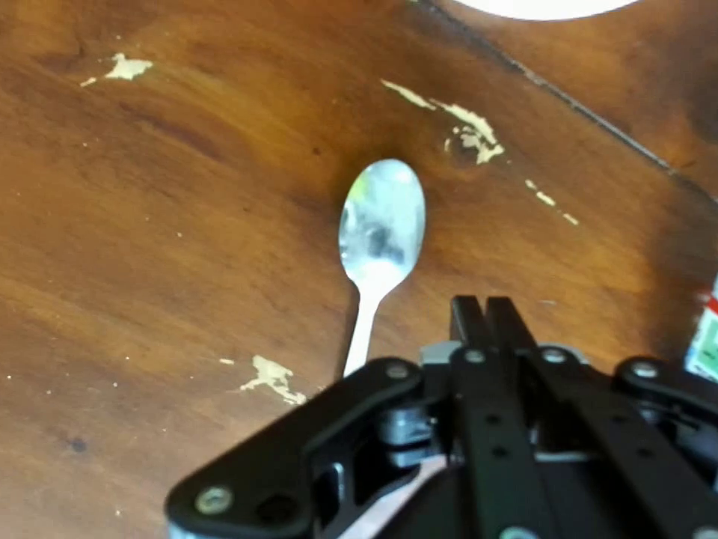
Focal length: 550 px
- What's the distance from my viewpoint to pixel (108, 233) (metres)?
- I'd estimate 0.206 m.
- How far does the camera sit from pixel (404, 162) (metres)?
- I'd say 0.200 m.
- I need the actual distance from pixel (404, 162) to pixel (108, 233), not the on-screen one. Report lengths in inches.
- Best guess: 4.4 in.
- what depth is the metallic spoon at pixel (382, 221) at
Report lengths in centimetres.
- 19.5 cm from the camera.
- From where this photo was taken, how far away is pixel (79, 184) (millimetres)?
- Around 201 mm.
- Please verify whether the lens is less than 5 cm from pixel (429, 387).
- no
